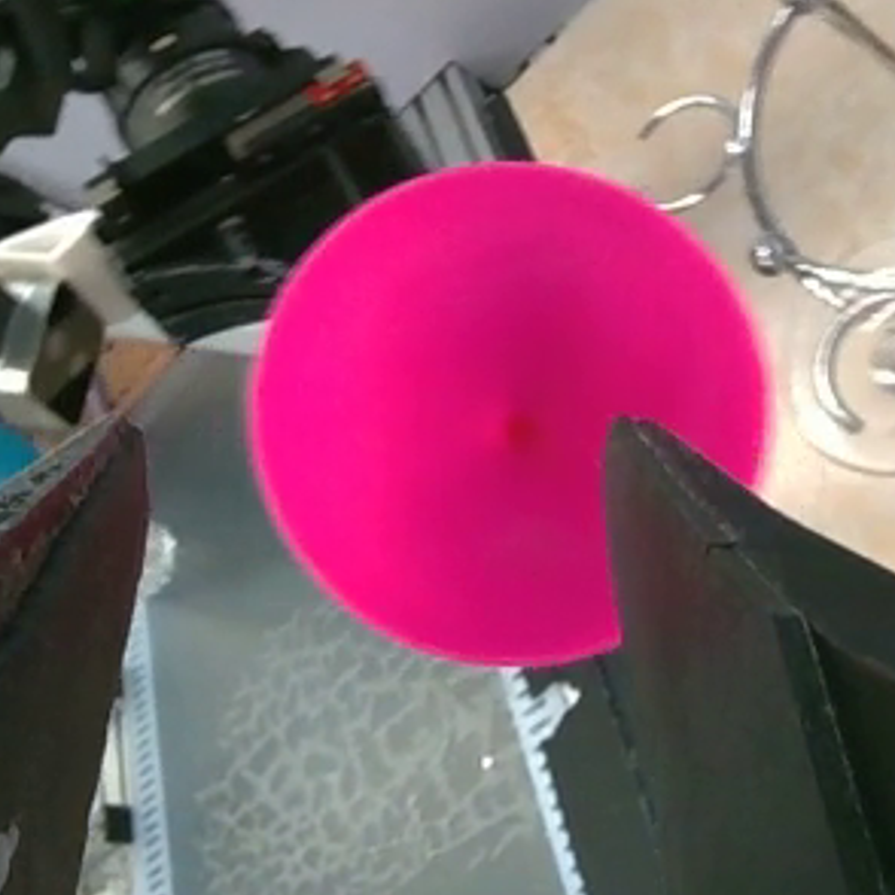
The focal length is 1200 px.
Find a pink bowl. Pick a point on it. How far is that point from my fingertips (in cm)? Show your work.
Where the fingertips would meet: at (380, 437), depth ≈ 14.9 cm
Pink bowl: at (461, 339), depth ≈ 20.0 cm
Ahead = object depth − fingertip depth = 20.0 − 14.9 = 5.1 cm
Right of the fingertips ≈ 1.2 cm
Down from the fingertips ≈ -0.9 cm
Distance = √(ahead² + right² + down²) = √(5.1² + 1.2² + (-0.9)²) = 5.3 cm
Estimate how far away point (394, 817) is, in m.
0.730
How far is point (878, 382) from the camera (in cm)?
32.6
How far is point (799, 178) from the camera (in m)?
0.687
